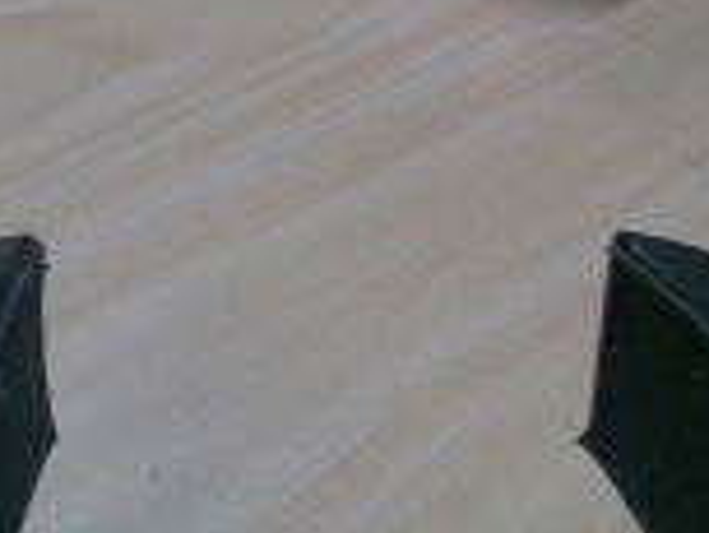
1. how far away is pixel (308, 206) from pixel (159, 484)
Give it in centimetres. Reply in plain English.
Measured in 3D, the distance from pixel (159, 484) to pixel (308, 206) is 7.3 centimeters.
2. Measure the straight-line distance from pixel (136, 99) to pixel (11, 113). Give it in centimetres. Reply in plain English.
A straight line from pixel (136, 99) to pixel (11, 113) would be 2.8 centimeters long.
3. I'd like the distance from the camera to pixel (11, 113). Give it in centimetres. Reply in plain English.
The distance between the lens and pixel (11, 113) is 19.1 centimeters.
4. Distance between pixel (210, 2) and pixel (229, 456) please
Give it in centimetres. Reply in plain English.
The direct distance between pixel (210, 2) and pixel (229, 456) works out to 12.1 centimeters.
